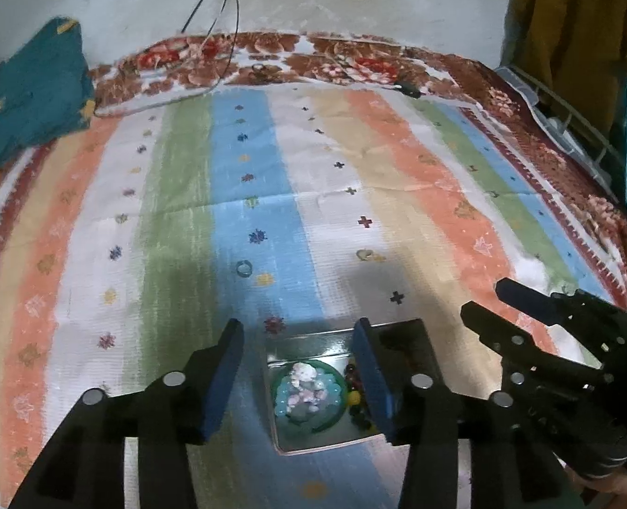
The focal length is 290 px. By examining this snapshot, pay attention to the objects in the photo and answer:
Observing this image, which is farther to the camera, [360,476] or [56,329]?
[56,329]

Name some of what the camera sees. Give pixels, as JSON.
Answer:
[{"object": "loose ring", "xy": [244, 269]}]

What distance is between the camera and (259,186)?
39.2 centimetres

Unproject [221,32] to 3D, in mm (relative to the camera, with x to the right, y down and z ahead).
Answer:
(-281, -718, 680)

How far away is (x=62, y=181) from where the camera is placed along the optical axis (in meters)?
0.354

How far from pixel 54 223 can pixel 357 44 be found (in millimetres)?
971

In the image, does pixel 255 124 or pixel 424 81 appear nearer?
pixel 255 124

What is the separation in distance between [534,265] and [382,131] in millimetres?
387

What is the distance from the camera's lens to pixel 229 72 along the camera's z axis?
0.630 metres

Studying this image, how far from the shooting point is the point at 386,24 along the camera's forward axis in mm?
756

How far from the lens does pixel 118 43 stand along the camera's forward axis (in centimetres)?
57.1

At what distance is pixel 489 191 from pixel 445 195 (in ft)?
0.468

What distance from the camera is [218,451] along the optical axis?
0.627ft

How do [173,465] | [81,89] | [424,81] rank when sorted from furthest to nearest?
1. [424,81]
2. [81,89]
3. [173,465]

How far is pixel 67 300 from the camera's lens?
0.245 meters

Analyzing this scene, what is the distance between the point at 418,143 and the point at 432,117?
0.187 meters

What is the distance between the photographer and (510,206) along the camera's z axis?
46.8 cm

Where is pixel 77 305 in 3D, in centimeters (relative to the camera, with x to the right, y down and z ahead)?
(-27.4, 6.0, 24.5)
